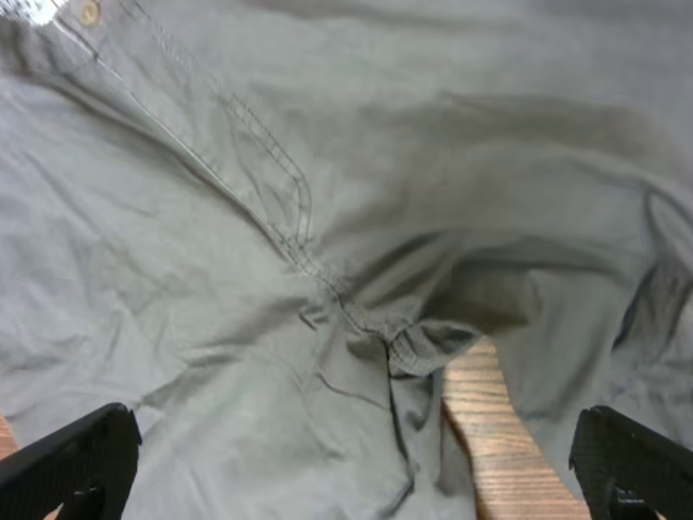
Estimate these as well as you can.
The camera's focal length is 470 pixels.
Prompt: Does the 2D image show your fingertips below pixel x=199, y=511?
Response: no

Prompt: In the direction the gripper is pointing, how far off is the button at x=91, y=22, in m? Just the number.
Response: 0.243

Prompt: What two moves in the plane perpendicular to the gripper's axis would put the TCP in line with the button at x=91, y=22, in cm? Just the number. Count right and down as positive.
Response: [-16.2, -8.4]

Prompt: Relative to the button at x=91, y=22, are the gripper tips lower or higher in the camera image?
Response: lower

